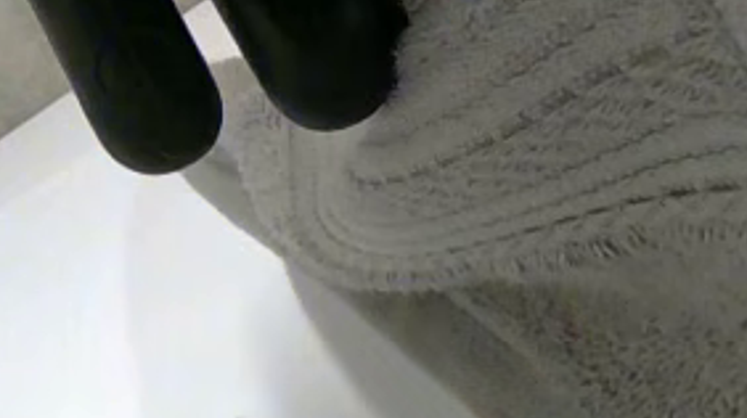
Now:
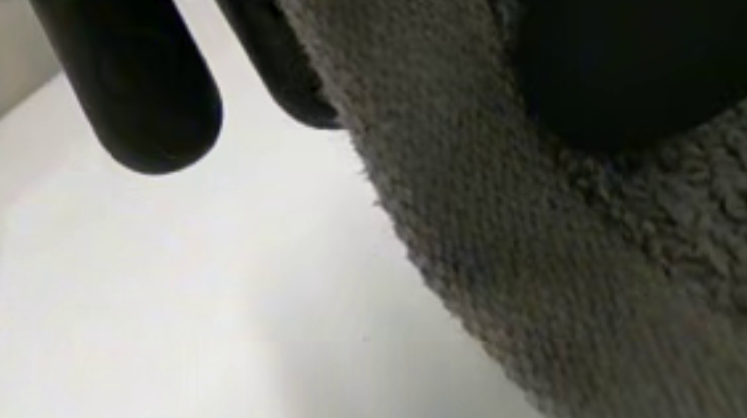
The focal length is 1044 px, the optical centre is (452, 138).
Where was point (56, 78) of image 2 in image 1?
[15, 127]
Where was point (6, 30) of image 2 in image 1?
out of view
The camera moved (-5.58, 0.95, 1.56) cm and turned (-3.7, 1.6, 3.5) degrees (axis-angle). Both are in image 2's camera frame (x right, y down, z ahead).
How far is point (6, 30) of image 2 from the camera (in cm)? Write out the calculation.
Match in image 1: out of view, so can't triangulate
Depth by eye: about 60.3 cm
